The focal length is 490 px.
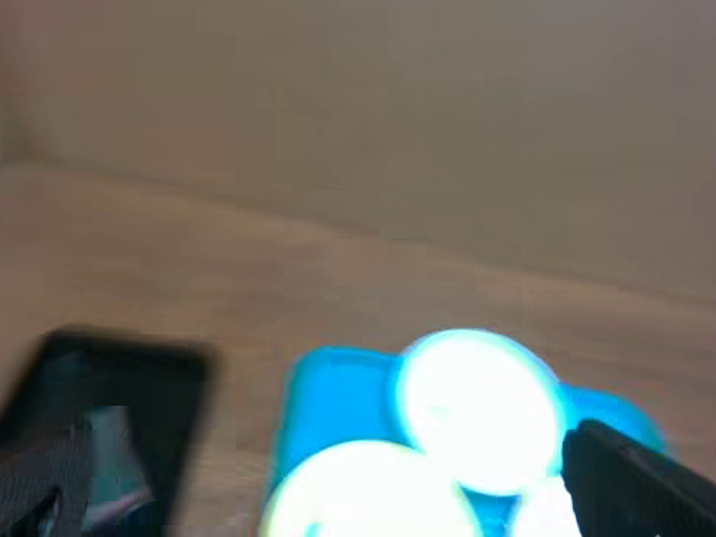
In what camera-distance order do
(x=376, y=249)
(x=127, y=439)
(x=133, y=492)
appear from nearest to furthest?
1. (x=133, y=492)
2. (x=127, y=439)
3. (x=376, y=249)

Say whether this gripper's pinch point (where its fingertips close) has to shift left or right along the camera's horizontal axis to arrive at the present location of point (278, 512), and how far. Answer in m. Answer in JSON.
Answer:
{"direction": "left", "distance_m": 0.065}

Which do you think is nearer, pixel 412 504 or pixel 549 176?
pixel 412 504

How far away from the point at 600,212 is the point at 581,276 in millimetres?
120

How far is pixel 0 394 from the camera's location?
0.461 meters

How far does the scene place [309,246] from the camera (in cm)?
69.8

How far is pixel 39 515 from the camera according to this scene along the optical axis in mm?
78

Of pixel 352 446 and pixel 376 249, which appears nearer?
pixel 352 446

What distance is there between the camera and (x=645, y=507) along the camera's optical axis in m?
0.075

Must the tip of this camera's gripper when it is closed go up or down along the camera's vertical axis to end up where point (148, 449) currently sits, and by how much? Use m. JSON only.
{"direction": "down", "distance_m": 0.139}

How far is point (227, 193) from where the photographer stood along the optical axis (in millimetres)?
734

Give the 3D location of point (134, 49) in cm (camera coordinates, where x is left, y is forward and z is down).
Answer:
(28.3, 59.8, -27.8)

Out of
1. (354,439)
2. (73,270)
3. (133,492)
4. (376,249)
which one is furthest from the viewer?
(376,249)

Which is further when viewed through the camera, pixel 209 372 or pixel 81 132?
pixel 81 132

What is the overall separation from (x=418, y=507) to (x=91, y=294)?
1.442ft

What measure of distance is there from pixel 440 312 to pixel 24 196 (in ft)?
1.996

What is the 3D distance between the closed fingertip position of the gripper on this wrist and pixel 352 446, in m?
0.406

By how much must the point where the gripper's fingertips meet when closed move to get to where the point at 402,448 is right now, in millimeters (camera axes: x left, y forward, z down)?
(-49, 387, 144)

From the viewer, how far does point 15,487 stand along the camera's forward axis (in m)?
0.069

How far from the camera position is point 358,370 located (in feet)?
1.845

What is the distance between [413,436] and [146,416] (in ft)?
0.889

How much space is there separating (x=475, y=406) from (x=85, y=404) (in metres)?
0.411

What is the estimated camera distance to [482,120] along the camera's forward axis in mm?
611

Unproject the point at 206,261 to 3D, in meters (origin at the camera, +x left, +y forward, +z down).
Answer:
(0.203, 0.640, -0.009)

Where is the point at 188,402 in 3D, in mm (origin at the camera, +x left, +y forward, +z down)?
(176, 492, 138)

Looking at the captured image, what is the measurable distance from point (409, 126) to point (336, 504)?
450 millimetres

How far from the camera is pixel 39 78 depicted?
639 millimetres
